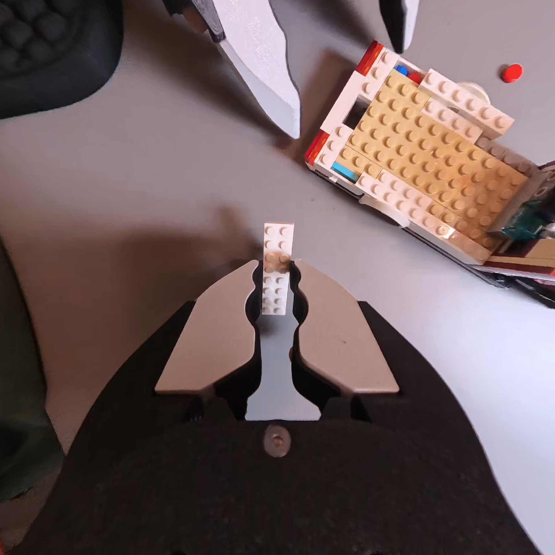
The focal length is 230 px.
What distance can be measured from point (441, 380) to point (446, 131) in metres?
0.125

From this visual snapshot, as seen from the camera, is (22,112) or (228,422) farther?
(22,112)

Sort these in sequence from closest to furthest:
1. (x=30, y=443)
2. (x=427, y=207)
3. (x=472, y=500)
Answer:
(x=472, y=500), (x=427, y=207), (x=30, y=443)

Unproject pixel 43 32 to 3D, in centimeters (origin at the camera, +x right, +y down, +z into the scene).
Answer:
(-13.5, -14.2, 13.5)

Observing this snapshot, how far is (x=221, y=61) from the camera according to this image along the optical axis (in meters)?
0.145

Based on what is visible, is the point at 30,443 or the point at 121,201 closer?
the point at 121,201

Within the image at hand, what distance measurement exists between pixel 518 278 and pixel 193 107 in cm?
21.8

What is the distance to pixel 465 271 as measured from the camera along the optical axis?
14.6 cm

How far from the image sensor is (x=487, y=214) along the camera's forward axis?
4.85 inches

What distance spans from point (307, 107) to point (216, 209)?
0.085 meters

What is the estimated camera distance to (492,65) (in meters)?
0.130

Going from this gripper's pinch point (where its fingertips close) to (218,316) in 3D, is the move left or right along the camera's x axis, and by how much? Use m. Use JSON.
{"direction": "left", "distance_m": 0.022}

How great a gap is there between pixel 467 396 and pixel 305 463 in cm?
17.0

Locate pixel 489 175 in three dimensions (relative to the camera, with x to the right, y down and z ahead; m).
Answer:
(0.110, -0.053, 0.120)

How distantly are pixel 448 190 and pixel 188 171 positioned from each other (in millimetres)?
157

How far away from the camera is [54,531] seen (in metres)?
0.041

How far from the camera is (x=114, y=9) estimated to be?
0.141m

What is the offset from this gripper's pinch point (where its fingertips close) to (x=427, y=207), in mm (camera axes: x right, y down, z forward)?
(81, -29, -19)

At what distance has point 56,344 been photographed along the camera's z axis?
0.185 meters

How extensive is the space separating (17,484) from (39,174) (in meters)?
0.264

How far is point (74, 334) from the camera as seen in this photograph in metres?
0.182

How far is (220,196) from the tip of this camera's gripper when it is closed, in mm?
61

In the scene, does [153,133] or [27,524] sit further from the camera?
[27,524]

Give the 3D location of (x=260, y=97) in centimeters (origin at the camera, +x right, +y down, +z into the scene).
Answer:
(-0.8, -8.7, 11.3)

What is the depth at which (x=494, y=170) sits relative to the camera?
120 mm

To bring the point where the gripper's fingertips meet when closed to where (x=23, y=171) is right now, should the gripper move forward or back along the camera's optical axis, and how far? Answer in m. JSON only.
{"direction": "forward", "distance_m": 0.024}

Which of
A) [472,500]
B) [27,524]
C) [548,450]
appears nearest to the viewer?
[472,500]
